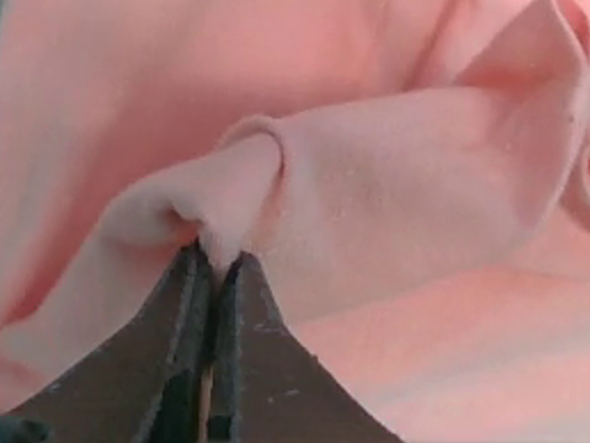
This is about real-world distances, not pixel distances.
distance from the spot at [142, 393] to the spot at [88, 218] is roughly 5.7 inches
A straight line from the spot at [78, 215] to the spot at [298, 384] would be 5.7 inches long.
Of the spot at [142, 393] and the spot at [257, 101], nearest the camera position is the spot at [142, 393].
The range from the camera to the spot at [78, 215] is 8.9 inches.
The spot at [88, 218] is farther from the camera than the spot at [298, 384] by 5.3 inches.
